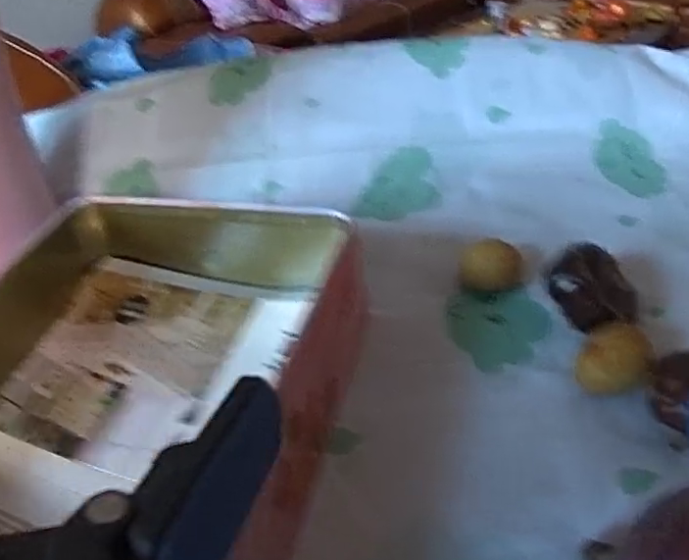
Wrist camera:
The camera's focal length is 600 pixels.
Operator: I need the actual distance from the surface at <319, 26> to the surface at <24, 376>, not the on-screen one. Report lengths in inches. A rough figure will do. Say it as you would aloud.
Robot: ninety-three inches
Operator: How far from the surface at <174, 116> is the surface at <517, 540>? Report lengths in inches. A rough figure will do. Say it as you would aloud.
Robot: thirteen inches
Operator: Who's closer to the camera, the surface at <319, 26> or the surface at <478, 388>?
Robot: the surface at <478, 388>
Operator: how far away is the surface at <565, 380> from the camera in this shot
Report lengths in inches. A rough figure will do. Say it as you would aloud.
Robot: eight inches
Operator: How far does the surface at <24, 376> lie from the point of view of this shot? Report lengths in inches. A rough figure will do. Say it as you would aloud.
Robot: ten inches
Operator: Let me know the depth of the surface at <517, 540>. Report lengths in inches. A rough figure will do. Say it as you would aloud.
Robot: six inches
